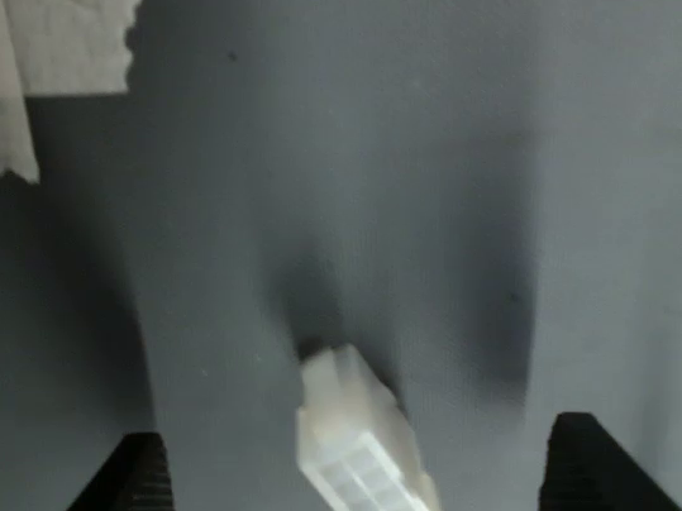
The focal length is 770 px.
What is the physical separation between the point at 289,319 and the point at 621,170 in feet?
0.183

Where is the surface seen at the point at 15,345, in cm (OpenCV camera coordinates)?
(-5.3, 1.5, 12.4)

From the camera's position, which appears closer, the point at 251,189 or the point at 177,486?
the point at 251,189

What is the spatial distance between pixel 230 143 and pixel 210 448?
0.057 m

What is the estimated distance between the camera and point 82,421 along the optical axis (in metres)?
0.132

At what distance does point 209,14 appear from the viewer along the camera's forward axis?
10.3cm

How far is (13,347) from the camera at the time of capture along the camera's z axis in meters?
0.124

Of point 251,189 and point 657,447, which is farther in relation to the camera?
point 657,447

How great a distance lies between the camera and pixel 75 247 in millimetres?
117

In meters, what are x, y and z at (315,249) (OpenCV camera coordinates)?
(-0.004, -0.001, 0.119)

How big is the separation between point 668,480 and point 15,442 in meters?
0.119

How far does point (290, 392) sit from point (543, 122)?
6.0 cm

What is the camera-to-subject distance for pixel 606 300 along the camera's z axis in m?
0.126

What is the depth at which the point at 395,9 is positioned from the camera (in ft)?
0.341

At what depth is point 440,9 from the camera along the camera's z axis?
10.4 cm

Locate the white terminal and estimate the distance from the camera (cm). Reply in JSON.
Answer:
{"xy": [367, 472], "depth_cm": 10.9}

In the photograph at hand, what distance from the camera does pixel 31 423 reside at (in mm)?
131
